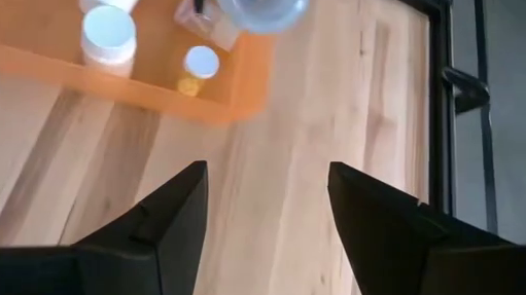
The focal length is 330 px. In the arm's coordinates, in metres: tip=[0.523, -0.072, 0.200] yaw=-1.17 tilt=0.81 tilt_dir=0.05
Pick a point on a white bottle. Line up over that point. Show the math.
White bottle: pixel (108, 43)
Spot straight below the gripper: (173, 221)
Gap right in the picture ≈ -0.068 m
Gap up in the picture ≈ 0.112 m
Picture right, in the arm's axes = (cos(yaw), sin(yaw)) = (cos(-1.17), sin(-1.17)) = (0.390, -0.921)
Picture up, in the arm's axes = (-sin(yaw), cos(yaw)) = (0.921, 0.390)
Move = gap right · picture right + gap up · picture up = -0.068 · (0.390, -0.921) + 0.112 · (0.921, 0.390) = (0.077, 0.106) m
New position = tip + move = (0.523, -0.072) + (0.077, 0.106) = (0.600, 0.034) m
Distance to move = √(0.077² + 0.106²) = 0.131 m
Lined up already (within 0.02 m)? 0.131 ≥ 0.02, so no
